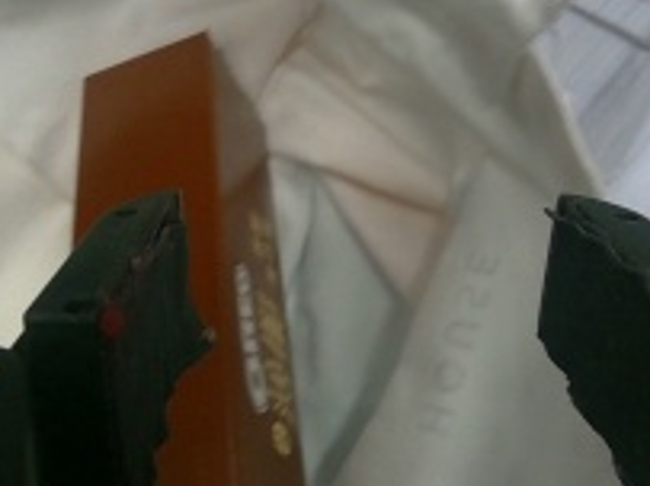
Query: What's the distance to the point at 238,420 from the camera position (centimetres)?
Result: 16 cm
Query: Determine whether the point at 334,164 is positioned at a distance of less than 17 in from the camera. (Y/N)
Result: Y
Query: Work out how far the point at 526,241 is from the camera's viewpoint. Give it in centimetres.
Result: 20 cm
